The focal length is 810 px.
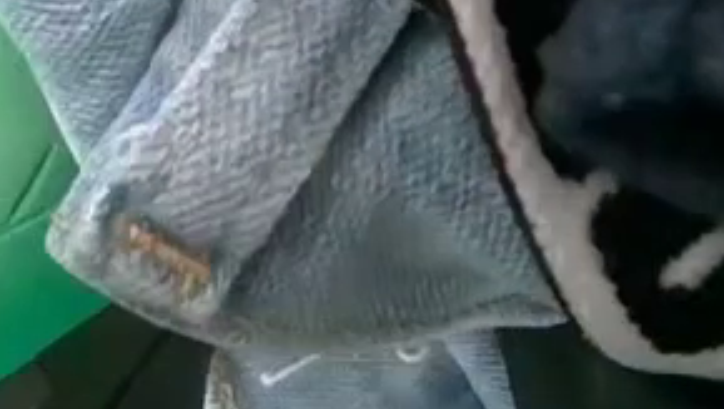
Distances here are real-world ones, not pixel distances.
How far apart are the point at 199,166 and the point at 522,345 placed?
0.046 meters

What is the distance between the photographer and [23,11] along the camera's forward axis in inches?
2.91

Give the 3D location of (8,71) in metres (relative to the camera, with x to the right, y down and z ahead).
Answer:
(-0.051, -0.019, 0.111)

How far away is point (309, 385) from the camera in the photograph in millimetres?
118

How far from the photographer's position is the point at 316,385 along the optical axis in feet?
0.388

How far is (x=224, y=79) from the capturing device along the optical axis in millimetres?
74

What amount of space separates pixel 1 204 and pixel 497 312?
7.0 centimetres

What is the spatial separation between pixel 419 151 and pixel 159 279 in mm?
28

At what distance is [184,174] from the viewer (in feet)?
0.248

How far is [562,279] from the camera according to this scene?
66 millimetres

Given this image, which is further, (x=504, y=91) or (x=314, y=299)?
(x=314, y=299)

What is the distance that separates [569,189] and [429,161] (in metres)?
0.019

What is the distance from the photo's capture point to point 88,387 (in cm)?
6.7

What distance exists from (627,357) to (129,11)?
0.054 meters

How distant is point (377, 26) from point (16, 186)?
2.53 inches

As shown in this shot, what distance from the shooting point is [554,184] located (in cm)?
6.3

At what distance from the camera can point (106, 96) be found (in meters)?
0.081

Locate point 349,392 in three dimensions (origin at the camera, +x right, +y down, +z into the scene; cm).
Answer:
(-0.2, 2.7, 11.9)

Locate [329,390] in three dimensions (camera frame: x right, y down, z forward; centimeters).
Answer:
(-0.5, 2.6, 11.9)
